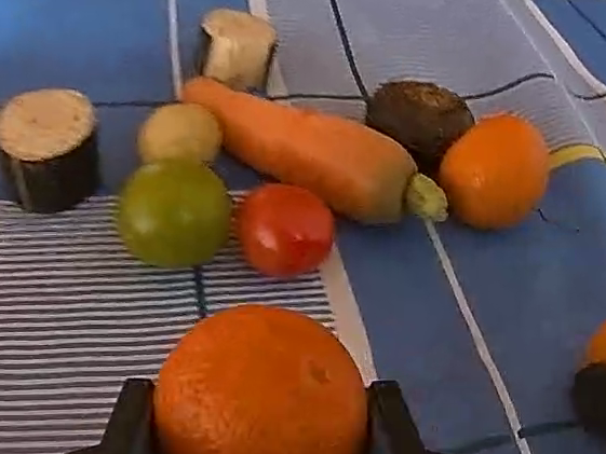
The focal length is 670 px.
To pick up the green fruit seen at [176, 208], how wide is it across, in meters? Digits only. 0.034
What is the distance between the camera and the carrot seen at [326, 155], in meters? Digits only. 0.213
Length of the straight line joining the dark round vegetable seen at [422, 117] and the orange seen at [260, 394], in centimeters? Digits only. 15.9
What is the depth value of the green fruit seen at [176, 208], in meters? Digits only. 0.188
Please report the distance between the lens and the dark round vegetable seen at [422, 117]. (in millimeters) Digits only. 235
